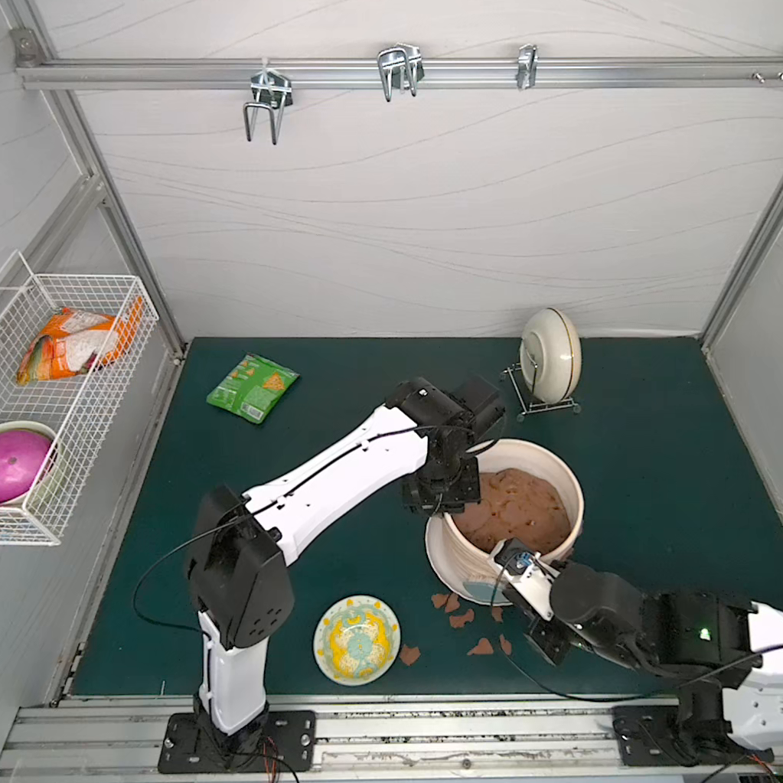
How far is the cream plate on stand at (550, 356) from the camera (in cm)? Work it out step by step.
Opposite edges: (550, 308), (550, 405)
Actual size: about 17.7 cm
Size in pixels = 405 - 308 = 97 px
Focal length: about 560 px
Depth = focal length * actual size / size in pixels = 560 * 17.7 / 97 = 102.2 cm
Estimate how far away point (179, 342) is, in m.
1.246
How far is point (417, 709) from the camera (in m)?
0.783
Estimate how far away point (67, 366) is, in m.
0.725
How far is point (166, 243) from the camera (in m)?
1.065
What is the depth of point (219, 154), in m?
0.942
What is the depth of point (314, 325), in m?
1.236
